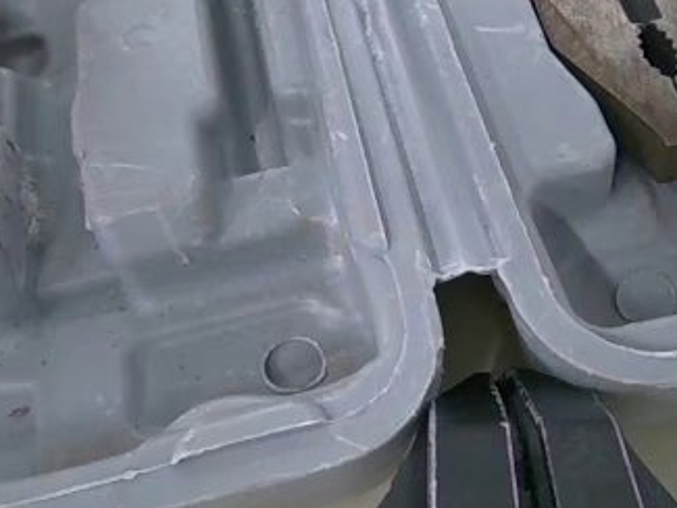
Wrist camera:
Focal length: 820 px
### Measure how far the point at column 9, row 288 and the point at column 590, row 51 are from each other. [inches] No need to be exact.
3

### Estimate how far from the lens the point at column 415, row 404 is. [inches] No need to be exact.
3

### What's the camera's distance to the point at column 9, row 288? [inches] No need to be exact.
4

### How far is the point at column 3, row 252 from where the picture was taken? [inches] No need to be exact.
4

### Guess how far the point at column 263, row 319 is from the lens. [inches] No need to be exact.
4

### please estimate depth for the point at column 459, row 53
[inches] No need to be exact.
4

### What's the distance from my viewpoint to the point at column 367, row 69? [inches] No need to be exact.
4

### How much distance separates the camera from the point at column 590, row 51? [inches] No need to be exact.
5

